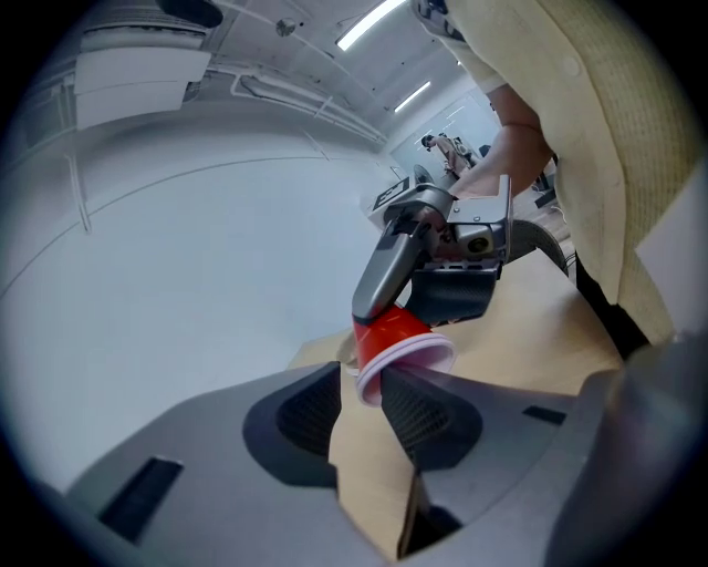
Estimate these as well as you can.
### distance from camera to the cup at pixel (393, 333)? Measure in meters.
0.095

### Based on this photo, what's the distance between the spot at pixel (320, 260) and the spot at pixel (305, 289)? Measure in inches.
11.2

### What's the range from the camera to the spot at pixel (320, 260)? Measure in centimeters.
123.3

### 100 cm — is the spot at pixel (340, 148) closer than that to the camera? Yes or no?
no

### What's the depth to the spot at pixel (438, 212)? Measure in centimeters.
12.1

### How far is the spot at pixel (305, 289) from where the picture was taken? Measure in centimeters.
104.7

